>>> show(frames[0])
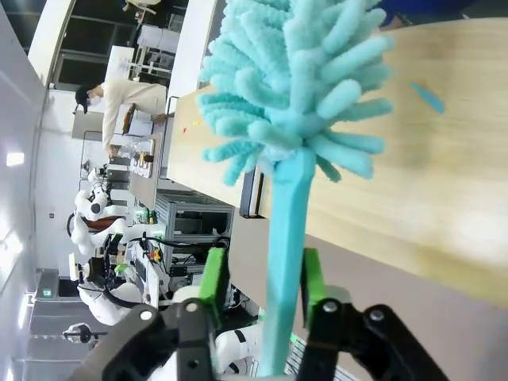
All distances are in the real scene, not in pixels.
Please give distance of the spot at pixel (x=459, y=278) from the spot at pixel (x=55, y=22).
6.85 m or so.
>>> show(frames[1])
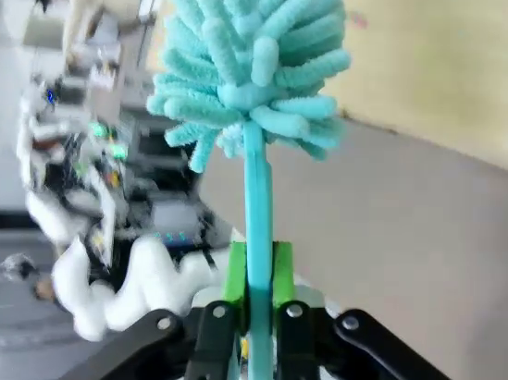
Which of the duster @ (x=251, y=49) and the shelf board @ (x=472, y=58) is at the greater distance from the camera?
I think the shelf board.
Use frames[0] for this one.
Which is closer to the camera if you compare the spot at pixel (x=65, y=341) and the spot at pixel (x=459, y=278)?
The spot at pixel (x=459, y=278), I think.
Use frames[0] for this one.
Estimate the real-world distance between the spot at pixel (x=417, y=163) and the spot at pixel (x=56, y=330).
Looks like 5.37 m.
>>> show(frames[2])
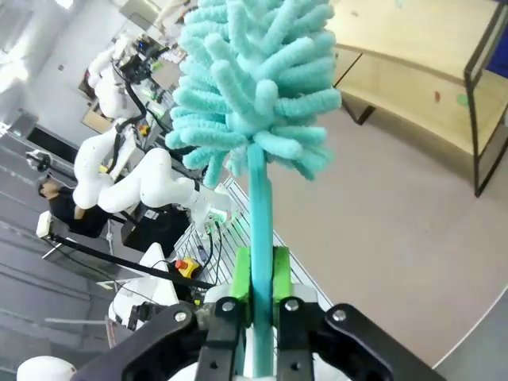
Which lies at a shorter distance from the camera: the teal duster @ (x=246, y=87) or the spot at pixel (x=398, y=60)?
The teal duster @ (x=246, y=87), I think.
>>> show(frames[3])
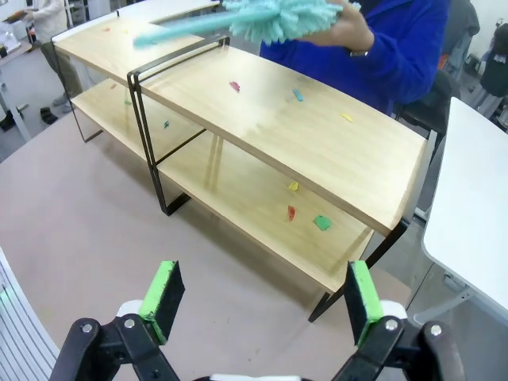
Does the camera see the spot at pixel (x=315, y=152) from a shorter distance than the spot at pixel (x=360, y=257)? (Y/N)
Y
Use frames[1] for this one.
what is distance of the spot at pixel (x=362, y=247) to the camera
The spot at pixel (x=362, y=247) sits about 0.65 m away.
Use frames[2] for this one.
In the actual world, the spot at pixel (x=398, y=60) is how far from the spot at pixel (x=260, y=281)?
0.38 m or so.
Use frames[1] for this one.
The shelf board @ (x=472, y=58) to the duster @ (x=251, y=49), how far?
approx 0.18 m
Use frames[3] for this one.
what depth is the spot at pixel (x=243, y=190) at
I'd estimate 0.51 m.
